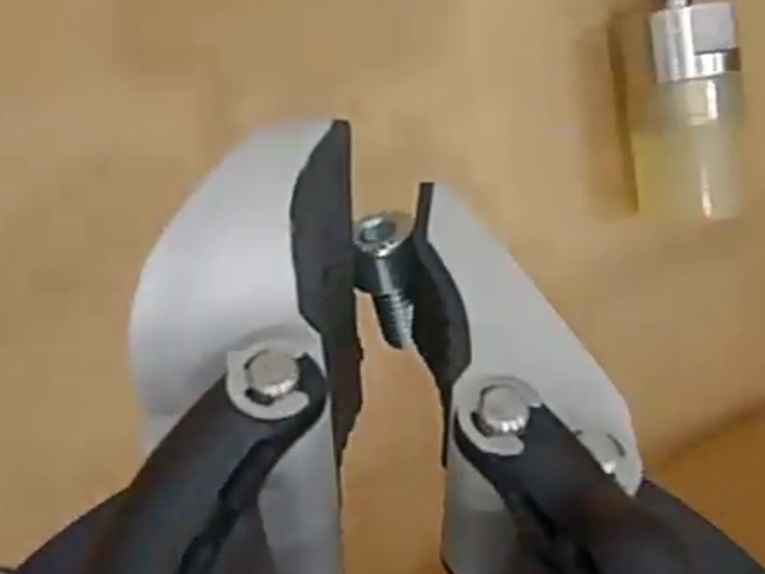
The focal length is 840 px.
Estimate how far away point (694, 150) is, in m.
0.178
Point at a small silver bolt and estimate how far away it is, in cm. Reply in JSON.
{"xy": [385, 276], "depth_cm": 12.8}
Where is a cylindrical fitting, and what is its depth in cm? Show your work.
Pixel: (684, 110)
Endpoints: (619, 90), (742, 74)
Size in pixels = sqrt((742 - 619)^2 + (90 - 74)^2) = 124 px
True size: about 2.5 cm
Distance from the camera = focal length * true size / size in pixels = 840 * 2.5 / 124 = 16.9 cm
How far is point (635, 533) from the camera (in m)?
0.076
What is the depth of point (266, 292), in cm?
10.7
